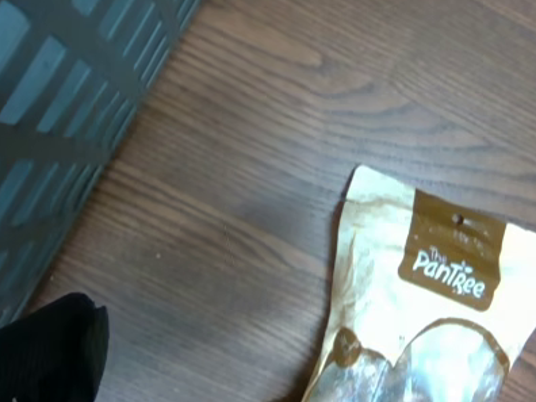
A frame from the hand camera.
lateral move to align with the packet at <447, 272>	Right: 3.4in
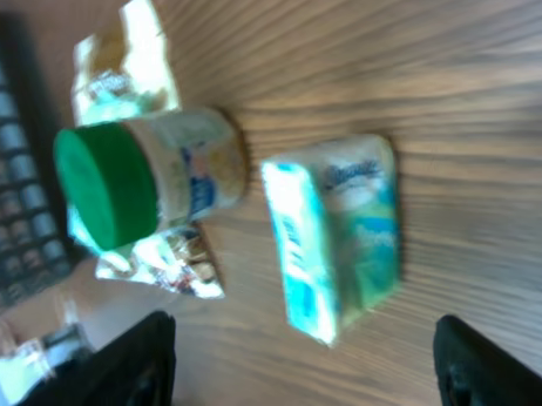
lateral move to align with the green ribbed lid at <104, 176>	Left: 3.8in
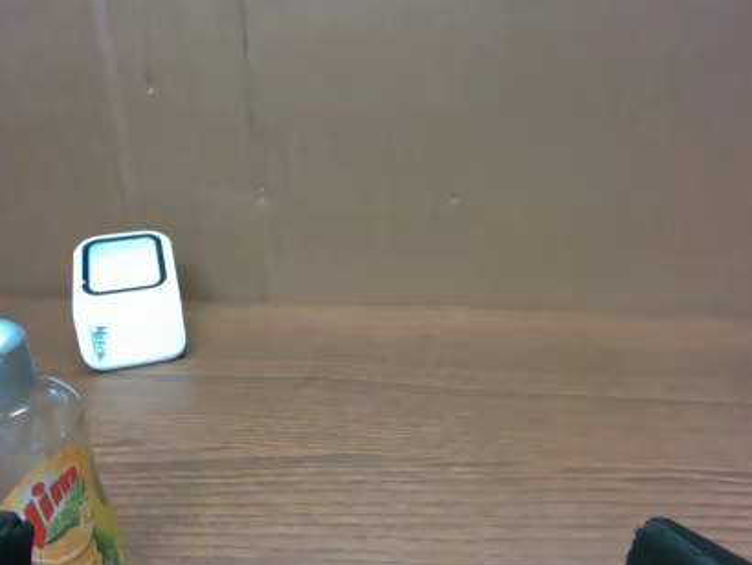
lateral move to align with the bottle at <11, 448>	Left: 5.1in
